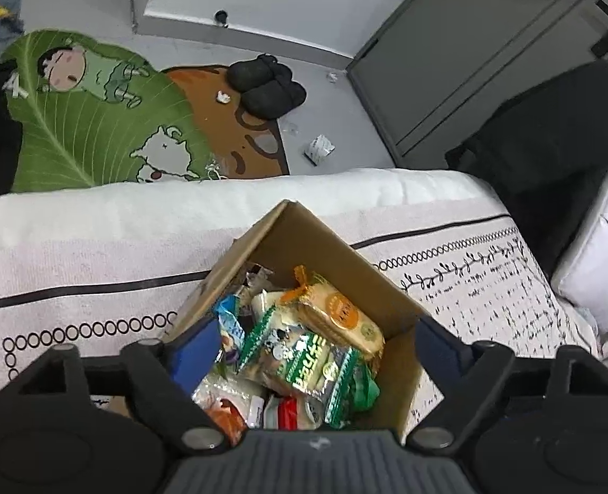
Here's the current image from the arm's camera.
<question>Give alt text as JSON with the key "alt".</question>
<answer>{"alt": "Robot gripper above an open cardboard box of wrapped snacks on a patterned cover"}</answer>
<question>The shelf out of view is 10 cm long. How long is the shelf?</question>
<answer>The shelf is 10 cm long.</answer>
<question>How long would a straight line from the spot at pixel (352, 347) to the open cardboard box at pixel (317, 241) be, in mm? No need to be exact. Reply in plain English.</question>
<answer>In the real scene, the spot at pixel (352, 347) and the open cardboard box at pixel (317, 241) are separated by 82 mm, point to point.</answer>
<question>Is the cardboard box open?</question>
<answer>Yes, it's open.</answer>
<question>Could you estimate how far the green-and-white packet at pixel (311, 365) is from the camera, in mm? No need to be exact. Reply in plain English.</question>
<answer>Measured from the camera, the green-and-white packet at pixel (311, 365) is 252 mm away.</answer>
<question>Find the depth of the pale patterned bed cover at pixel (58, 299). In mm, please. No need to be exact. Reply in plain English.</question>
<answer>As far as I can tell, the pale patterned bed cover at pixel (58, 299) is 233 mm from the camera.</answer>
<question>Seen from the camera, which is farther off, the open cardboard box at pixel (317, 241) or the green cartoon floor mat at pixel (84, 125)? Reply in plain English.</question>
<answer>Between the open cardboard box at pixel (317, 241) and the green cartoon floor mat at pixel (84, 125), the more distant from the lens is the green cartoon floor mat.</answer>
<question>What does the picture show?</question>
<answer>A black two-fingered gripper is over an open cardboard box of packaged snacks on a pale patterned cover, with a cartoon mat and dark footwear on the floor beyond.</answer>
